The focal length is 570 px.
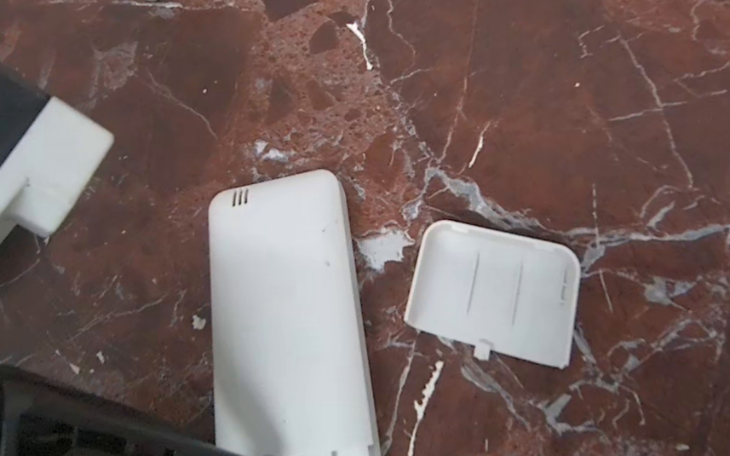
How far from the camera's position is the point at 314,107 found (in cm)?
25.1

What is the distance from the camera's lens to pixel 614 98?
0.23m

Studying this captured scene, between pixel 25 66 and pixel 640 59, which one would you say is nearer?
pixel 640 59

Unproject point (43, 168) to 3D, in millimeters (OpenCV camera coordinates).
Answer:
(-85, -15, 150)

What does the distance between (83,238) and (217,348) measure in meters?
0.09

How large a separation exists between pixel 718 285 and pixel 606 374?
0.158 ft

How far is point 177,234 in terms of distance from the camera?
24.6 cm

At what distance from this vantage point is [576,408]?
19.9 cm

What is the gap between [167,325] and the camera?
23.5 cm

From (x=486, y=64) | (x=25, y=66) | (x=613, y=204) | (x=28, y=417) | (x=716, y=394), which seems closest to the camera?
(x=28, y=417)

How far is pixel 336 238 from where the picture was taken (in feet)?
0.71

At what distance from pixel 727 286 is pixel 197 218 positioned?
0.20 m

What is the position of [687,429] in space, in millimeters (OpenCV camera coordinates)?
(101, 58, 191)

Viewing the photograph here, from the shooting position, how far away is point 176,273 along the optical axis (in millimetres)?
240

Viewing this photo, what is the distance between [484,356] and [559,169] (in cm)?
7.3

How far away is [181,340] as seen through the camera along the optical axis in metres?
0.23

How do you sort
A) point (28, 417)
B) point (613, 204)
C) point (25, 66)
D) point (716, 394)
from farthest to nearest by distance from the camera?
point (25, 66) > point (613, 204) > point (716, 394) > point (28, 417)

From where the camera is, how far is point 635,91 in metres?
0.23

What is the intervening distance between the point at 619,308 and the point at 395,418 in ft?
0.28

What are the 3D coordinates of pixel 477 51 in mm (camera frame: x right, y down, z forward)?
(48, -72, 245)

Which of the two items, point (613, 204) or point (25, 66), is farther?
point (25, 66)

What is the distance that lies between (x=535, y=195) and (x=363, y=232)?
0.07 meters

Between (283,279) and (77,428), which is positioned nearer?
(77,428)
